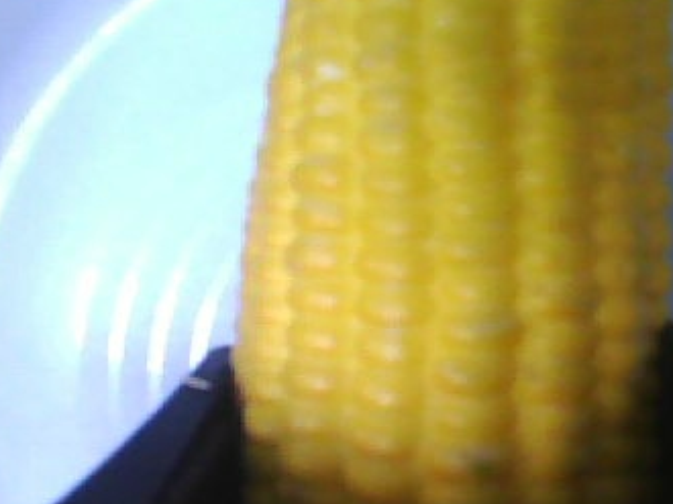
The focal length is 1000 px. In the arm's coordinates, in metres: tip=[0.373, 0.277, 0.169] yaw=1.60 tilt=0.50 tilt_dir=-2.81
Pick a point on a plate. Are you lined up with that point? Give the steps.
Plate: pixel (23, 266)
Spot straight below the gripper: (453, 417)
Error right in the image: about -0.076 m
Error up in the image: about 0.018 m
Image right, in the arm's axes = (cos(yaw), sin(yaw)) = (cos(1.60), sin(1.60)) = (-0.029, 1.000)
Image up, in the arm's axes = (-sin(yaw), cos(yaw)) = (-1.000, -0.029)
Move = error right * image right + error up * image up = -0.076 * (-0.029, 1.000) + 0.018 * (-1.000, -0.029) = (-0.016, -0.077) m
Goal = tip + move = (0.373, 0.277) + (-0.016, -0.077) = (0.357, 0.200) m
Distance to move = sqrt((-0.016)^2 + (-0.077)^2) = 0.079 m
Lined up (within 0.02 m)? 0.079 >= 0.02, so no
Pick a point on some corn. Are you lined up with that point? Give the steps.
Corn: pixel (459, 247)
Spot straight below the gripper: (453, 417)
Error right in the image: about 0.005 m
Error up in the image: about 0.019 m
Image right, in the arm's axes = (cos(yaw), sin(yaw)) = (cos(1.60), sin(1.60)) = (-0.029, 1.000)
Image up, in the arm's axes = (-sin(yaw), cos(yaw)) = (-1.000, -0.029)
Move = error right * image right + error up * image up = 0.005 * (-0.029, 1.000) + 0.019 * (-1.000, -0.029) = (-0.019, 0.004) m
Goal = tip + move = (0.373, 0.277) + (-0.019, 0.004) = (0.354, 0.281) m
Distance to move = sqrt((-0.019)^2 + 0.004^2) = 0.019 m
Lined up (within 0.02 m)? 0.019 < 0.02, so yes
